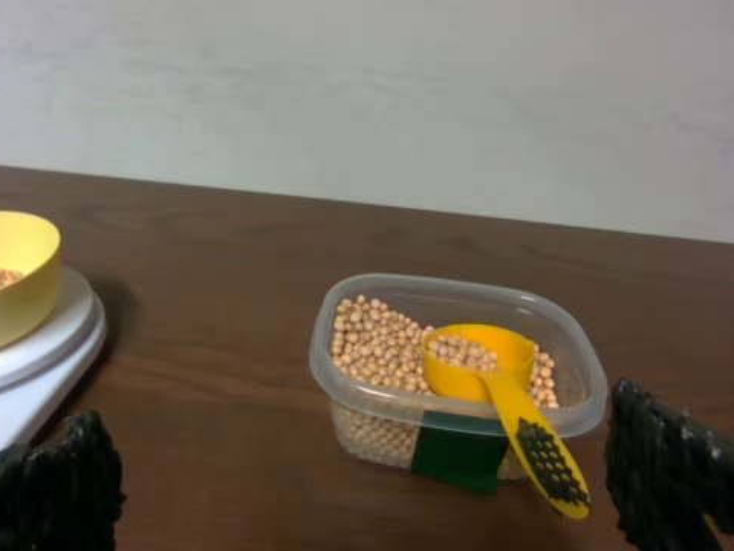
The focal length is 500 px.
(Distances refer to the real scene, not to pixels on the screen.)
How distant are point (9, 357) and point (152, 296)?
13.6 centimetres

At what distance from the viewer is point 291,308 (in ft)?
1.374

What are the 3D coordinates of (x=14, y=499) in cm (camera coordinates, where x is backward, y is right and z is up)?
(-6.9, -5.1, -3.3)

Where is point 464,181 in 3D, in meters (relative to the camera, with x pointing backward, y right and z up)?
(-0.608, 0.118, 0.114)

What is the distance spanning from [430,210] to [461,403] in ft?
1.352

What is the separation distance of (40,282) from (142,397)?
95 mm

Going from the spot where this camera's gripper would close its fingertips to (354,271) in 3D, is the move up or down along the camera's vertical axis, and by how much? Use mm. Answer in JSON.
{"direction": "up", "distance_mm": 38}

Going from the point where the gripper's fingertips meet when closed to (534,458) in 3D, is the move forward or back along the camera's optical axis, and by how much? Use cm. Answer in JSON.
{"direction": "forward", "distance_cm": 10.9}

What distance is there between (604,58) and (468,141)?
162 mm

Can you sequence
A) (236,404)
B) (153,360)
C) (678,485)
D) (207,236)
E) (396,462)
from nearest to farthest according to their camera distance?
(678,485) < (396,462) < (236,404) < (153,360) < (207,236)

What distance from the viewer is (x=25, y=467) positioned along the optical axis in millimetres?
73

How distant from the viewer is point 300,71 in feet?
1.802

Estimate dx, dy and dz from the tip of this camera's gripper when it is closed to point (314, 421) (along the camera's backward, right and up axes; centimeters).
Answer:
(-22.4, -3.0, -6.0)

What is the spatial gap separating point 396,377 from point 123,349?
0.677 feet

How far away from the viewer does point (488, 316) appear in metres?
0.334

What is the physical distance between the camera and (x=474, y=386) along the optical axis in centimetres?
26.4

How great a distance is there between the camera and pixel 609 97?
55.5cm

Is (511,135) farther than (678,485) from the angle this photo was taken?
Yes

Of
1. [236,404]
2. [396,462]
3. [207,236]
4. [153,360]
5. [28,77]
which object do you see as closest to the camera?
[396,462]

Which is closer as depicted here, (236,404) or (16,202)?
(236,404)

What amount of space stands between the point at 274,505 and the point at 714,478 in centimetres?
24.0

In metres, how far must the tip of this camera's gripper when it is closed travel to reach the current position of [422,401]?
0.152

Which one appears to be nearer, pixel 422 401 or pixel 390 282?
pixel 422 401

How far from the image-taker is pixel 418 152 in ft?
1.943

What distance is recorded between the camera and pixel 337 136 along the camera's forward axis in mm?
585

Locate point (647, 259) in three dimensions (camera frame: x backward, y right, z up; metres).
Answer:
(-0.574, 0.318, 0.018)

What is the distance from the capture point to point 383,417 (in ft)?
0.799
